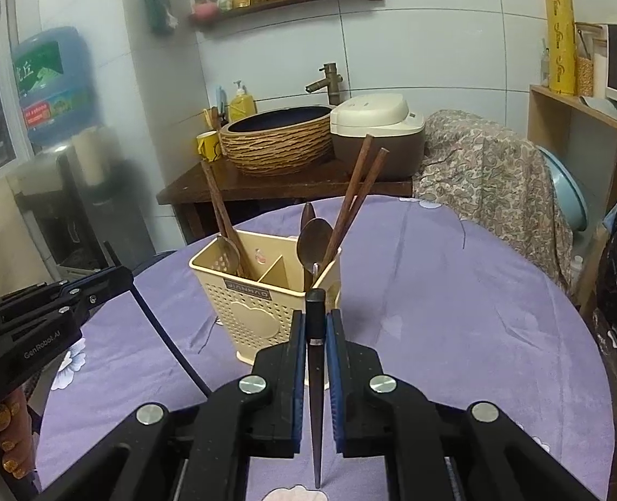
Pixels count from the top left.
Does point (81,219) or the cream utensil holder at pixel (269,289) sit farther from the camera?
Point (81,219)
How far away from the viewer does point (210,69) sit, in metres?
1.170 m
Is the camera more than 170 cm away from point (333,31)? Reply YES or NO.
NO
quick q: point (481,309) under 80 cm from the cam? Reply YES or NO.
YES
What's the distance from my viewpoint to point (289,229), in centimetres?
63.8 cm
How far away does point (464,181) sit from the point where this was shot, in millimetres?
723 mm
